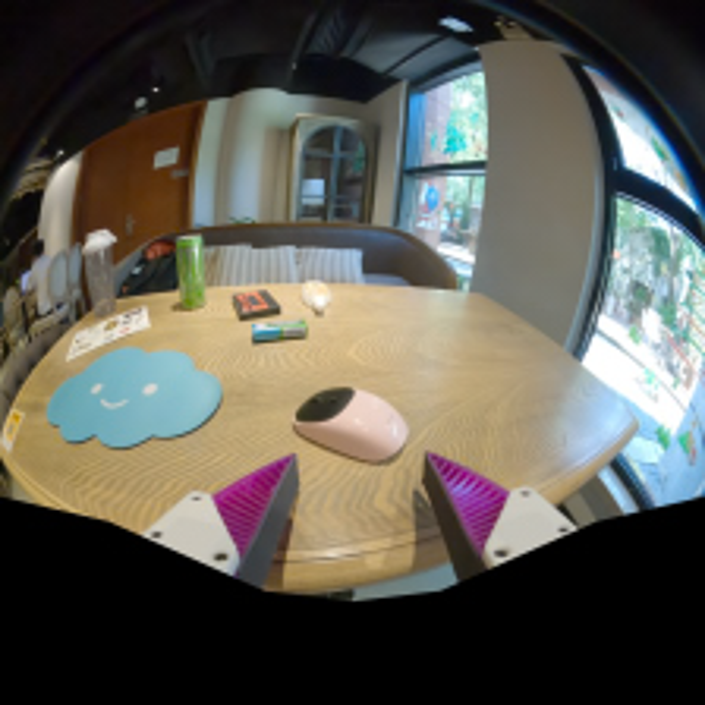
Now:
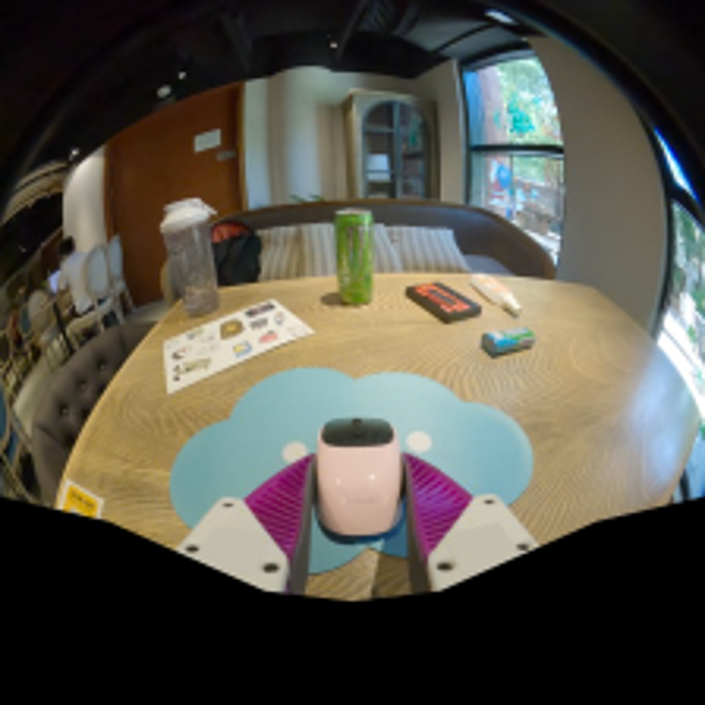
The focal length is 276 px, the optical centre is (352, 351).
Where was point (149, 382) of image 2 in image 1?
[61, 355]
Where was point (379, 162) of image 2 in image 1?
[315, 186]
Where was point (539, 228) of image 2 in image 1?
[460, 247]
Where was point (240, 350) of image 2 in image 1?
[107, 338]
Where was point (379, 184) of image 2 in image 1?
[312, 208]
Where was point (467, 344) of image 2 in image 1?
[242, 334]
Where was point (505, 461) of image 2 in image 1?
[190, 409]
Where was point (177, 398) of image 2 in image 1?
[68, 364]
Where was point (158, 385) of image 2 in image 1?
[63, 357]
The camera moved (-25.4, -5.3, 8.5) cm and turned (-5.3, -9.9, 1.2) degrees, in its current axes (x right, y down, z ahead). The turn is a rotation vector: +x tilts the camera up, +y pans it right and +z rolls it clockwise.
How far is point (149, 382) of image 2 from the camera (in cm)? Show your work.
In image 1: (61, 355)
Lens distortion: too large to triangulate
Depth by eye ≈ 29.8 cm
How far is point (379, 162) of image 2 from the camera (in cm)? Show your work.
In image 1: (315, 186)
Lens distortion: too large to triangulate
Depth by eye ≈ 201.4 cm
